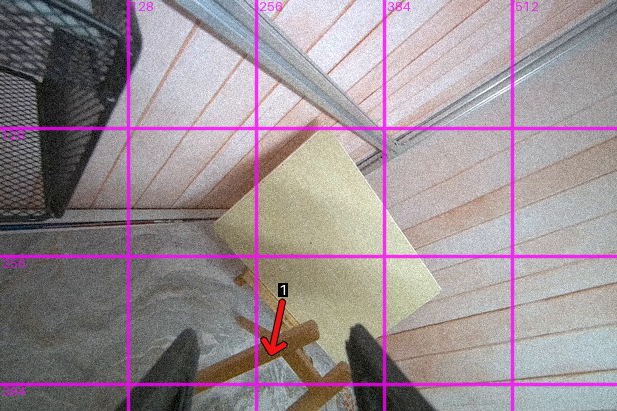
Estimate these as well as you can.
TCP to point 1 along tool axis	11.7 cm
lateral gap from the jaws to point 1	0.3 cm to the left
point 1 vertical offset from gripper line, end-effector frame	19.3 cm down
